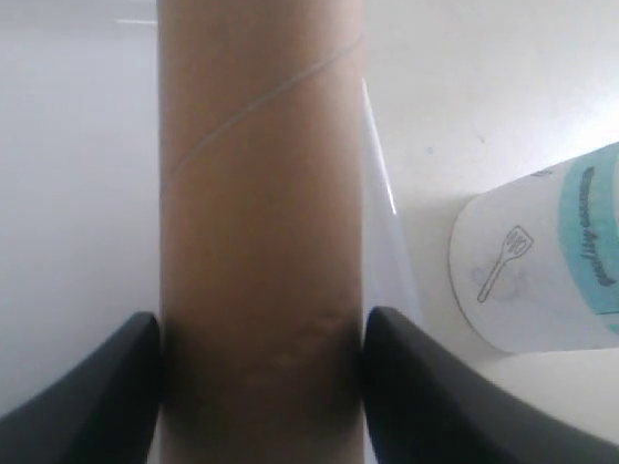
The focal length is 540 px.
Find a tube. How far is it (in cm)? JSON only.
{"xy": [259, 209], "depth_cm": 9.8}
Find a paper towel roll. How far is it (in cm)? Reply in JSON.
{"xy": [542, 266], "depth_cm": 21.6}
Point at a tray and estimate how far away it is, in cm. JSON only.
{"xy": [22, 209], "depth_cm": 17.4}
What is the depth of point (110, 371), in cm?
8.7
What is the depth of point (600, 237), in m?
0.196
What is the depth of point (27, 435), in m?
0.068
